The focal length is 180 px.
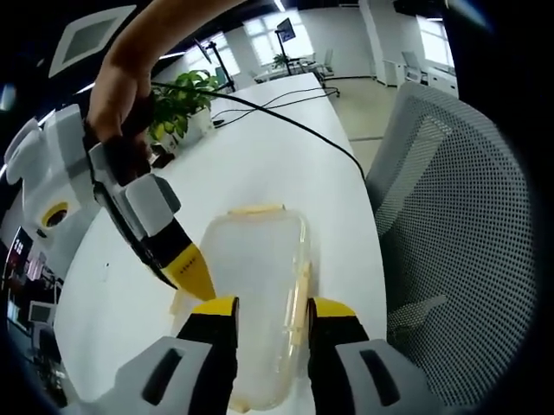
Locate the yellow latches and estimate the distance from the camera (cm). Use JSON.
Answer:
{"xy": [300, 290], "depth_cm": 12.1}

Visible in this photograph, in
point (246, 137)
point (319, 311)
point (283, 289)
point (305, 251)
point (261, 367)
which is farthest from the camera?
point (246, 137)

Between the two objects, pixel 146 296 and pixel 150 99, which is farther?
pixel 146 296

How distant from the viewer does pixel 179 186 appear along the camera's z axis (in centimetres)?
43.9

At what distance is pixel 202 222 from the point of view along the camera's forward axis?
1.018 ft

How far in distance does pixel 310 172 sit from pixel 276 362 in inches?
11.39

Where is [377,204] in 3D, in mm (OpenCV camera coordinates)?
(161, -15, 253)

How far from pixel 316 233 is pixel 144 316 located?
29.9cm

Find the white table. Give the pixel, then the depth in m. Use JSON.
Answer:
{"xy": [277, 164], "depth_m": 0.359}

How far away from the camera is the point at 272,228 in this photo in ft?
0.839

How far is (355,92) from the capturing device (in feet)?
9.653

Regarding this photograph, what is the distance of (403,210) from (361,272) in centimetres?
10.5

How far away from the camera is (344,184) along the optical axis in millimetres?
271

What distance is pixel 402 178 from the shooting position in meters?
0.195

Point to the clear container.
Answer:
[255, 303]

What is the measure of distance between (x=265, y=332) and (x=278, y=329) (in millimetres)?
15

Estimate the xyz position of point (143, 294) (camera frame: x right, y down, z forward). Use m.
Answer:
(-0.228, 0.141, 0.237)

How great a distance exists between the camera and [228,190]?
34.9cm

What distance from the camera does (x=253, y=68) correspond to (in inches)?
151.01

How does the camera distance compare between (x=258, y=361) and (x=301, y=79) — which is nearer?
(x=258, y=361)
